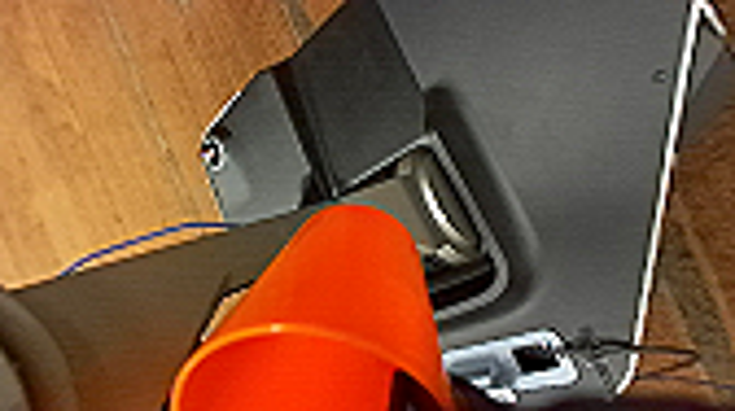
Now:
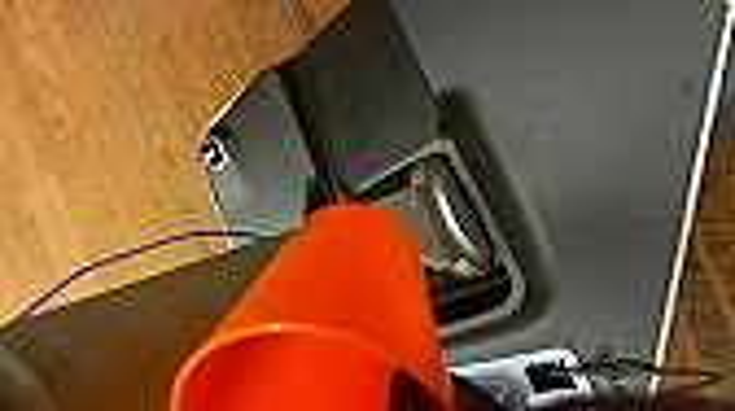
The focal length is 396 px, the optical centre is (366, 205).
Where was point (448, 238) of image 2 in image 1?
[435, 228]
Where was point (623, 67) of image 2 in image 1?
[597, 60]
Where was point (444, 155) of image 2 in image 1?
[430, 148]
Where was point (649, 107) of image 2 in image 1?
[622, 97]
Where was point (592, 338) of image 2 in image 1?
[575, 322]
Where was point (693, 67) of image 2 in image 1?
[662, 58]
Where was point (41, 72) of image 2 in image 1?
[48, 79]
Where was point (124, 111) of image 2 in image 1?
[129, 115]
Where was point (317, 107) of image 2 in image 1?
[311, 106]
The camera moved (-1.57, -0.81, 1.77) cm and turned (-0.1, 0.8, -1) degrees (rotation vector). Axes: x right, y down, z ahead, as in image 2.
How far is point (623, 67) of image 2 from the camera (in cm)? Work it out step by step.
Same point in image 1: (597, 60)
Lens distortion: small
Corrected for the turn = (597, 60) rotated by (0.1, -0.8, 1) degrees = (592, 64)
Parallax in x = 592 − 623 = -31 px
Pixels from centre = 592 − 366 = 226 px
Depth = (focal length × move right − pixels from centre × move ahead) ÷ parallax = (396 × (-1.57) − 226 × 1.77) ÷ (-31) = (-621.72 − 400.02) ÷ (-31) = -1021.74 ÷ (-31) = 33.0 cm
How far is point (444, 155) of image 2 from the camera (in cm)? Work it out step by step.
Same point in image 1: (430, 148)
Lens distortion: small
Corrected for the turn = (430, 148) rotated by (0.1, -0.8, 1) degrees = (425, 148)
Parallax in x = 425 − 444 = -19 px
Pixels from centre = 425 − 366 = 59 px
Depth = (focal length × move right − pixels from centre × move ahead) ÷ parallax = (396 × (-1.57) − 59 × 1.77) ÷ (-19) = (-621.72 − 104.43) ÷ (-19) = -726.15 ÷ (-19) = 38.2 cm
